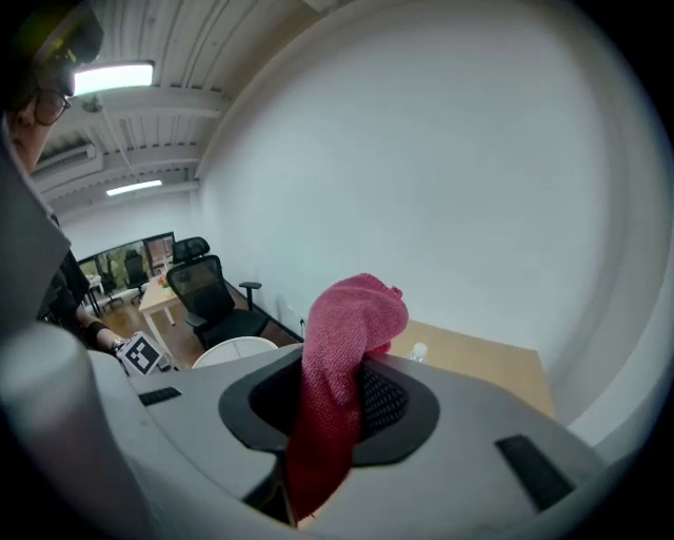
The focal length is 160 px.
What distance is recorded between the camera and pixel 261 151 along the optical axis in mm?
1138

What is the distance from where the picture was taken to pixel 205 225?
264.2 centimetres

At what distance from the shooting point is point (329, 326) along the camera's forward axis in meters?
0.092

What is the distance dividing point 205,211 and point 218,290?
223.4cm

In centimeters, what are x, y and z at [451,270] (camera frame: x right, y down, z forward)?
(50.9, 1.4, 59.6)

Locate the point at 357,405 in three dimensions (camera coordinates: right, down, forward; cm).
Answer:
(1.5, 8.5, 7.9)

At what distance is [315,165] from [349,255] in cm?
59.4

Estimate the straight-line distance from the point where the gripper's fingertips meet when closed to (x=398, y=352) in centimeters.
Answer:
62.4

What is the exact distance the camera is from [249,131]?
1173mm

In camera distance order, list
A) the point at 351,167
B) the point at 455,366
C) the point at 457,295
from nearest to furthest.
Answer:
the point at 455,366
the point at 457,295
the point at 351,167

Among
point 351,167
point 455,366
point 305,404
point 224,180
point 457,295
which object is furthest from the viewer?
point 224,180

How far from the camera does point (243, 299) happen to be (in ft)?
7.737

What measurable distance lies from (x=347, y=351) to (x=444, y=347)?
2.417ft

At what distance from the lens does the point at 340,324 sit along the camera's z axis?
0.092m

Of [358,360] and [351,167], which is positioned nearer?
[358,360]

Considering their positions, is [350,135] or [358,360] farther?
[350,135]

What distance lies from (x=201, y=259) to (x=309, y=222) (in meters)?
1.032

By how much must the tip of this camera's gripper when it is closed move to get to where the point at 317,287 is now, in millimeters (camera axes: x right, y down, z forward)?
(-110, 94, 1046)

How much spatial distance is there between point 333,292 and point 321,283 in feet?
3.322

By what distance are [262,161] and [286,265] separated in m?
0.934

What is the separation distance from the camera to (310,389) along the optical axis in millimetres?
77

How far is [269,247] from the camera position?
141.1cm

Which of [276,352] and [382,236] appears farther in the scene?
[382,236]

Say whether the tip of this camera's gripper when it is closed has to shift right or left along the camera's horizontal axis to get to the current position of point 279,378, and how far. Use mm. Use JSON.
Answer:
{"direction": "left", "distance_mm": 21}

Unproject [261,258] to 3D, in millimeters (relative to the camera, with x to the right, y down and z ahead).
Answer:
(-739, -87, 1553)

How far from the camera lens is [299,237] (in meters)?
1.129

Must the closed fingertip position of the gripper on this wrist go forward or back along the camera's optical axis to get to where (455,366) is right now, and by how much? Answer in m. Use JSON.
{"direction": "forward", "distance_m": 0.356}
